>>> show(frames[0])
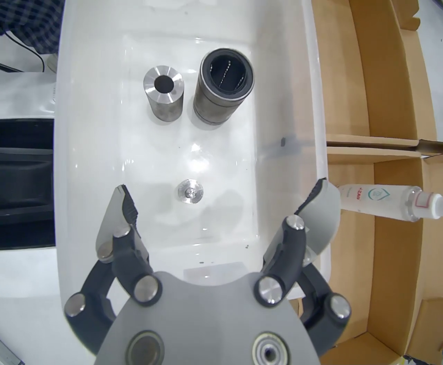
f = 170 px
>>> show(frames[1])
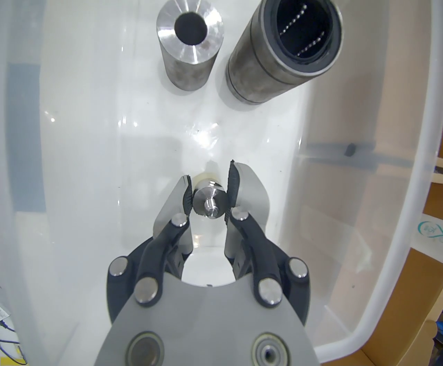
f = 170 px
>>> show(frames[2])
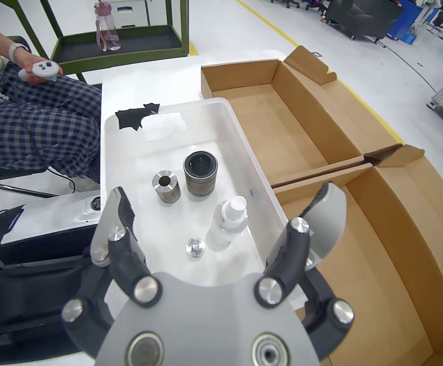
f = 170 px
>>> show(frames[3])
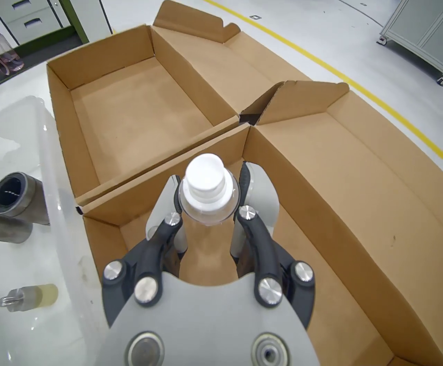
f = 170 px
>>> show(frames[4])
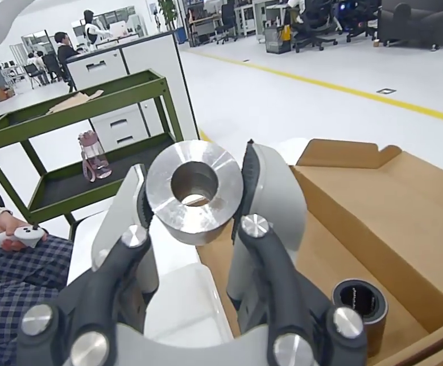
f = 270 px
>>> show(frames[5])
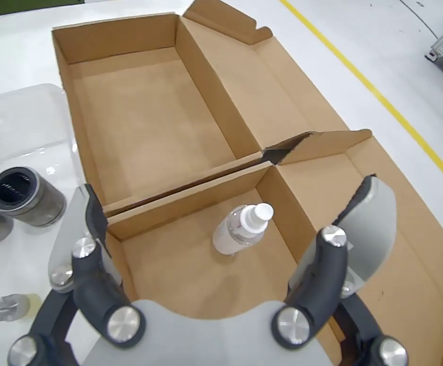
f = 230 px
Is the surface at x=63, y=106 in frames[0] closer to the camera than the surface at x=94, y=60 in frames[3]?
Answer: yep
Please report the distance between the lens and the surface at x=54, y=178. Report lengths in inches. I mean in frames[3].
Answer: ~5.8 inches
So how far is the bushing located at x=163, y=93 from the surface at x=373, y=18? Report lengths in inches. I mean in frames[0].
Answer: ~14.8 inches
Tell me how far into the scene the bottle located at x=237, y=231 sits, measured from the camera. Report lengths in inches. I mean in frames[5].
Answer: ~8.6 inches
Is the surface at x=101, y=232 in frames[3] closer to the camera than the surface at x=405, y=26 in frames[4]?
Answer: yep
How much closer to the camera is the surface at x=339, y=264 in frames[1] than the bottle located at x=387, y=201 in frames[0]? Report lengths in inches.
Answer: 2.2 inches
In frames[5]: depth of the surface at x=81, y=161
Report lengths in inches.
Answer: ~8.9 inches
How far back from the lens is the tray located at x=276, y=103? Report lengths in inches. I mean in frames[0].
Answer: ~7.3 inches
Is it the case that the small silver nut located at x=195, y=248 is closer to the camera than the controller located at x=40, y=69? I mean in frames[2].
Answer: yep
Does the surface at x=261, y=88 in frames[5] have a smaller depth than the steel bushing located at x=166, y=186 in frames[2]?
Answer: nope
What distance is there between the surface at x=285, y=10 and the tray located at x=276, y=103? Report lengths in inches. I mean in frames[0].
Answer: ~3.7 inches
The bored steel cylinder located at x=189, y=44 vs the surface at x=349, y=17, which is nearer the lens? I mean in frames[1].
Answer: the bored steel cylinder located at x=189, y=44
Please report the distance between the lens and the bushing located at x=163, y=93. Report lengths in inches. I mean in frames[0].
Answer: ~6.4 inches
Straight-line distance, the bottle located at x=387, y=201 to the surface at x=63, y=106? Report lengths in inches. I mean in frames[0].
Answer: ~12.4 inches
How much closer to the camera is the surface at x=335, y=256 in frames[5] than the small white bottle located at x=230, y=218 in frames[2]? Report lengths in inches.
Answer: 3.2 inches
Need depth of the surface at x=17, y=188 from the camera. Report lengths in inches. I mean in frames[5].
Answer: ~9.6 inches
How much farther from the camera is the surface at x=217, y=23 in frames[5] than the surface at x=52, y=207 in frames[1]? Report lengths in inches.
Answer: 11.5 inches
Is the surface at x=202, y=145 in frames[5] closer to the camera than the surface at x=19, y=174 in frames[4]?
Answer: yep
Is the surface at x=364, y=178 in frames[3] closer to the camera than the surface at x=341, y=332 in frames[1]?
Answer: nope
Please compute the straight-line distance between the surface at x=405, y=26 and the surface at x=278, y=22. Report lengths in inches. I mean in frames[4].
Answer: ~73.5 inches
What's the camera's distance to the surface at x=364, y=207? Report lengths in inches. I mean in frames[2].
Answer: ~11.5 inches
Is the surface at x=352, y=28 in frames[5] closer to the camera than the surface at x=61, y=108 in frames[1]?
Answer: nope
